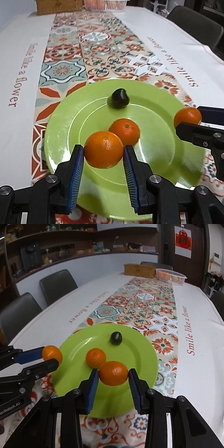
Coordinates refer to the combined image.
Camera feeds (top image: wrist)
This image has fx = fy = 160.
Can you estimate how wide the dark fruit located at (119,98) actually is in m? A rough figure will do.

0.03 m.

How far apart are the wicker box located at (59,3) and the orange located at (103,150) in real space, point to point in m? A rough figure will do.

0.86 m.

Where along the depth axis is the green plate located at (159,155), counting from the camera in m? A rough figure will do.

0.19 m.

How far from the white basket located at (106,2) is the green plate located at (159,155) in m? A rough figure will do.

0.79 m.

